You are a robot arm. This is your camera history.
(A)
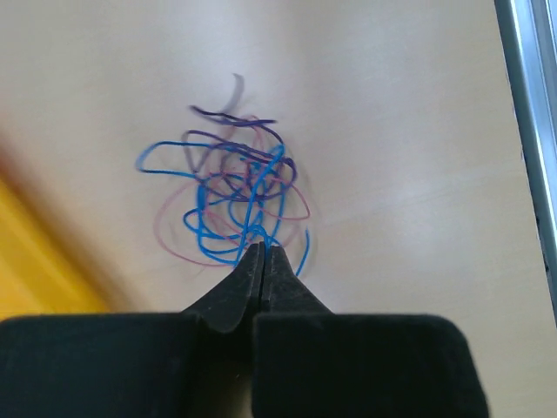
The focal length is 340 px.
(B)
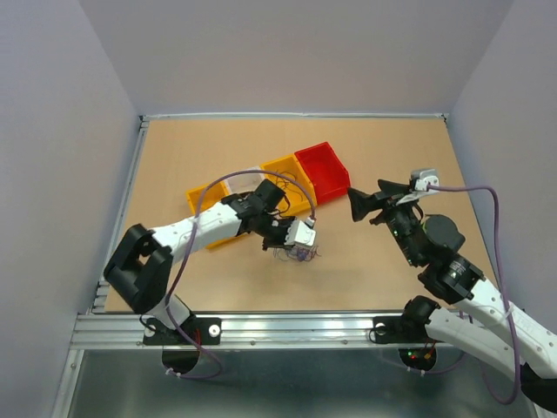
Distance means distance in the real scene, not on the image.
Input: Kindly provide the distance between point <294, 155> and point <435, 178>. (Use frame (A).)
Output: 0.09m
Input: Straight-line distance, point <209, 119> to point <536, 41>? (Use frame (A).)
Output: 0.19m
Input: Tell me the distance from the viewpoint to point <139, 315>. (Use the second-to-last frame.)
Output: 0.03m
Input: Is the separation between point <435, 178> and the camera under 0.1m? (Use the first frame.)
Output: Nope
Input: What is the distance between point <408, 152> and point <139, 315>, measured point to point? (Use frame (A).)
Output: 0.20m
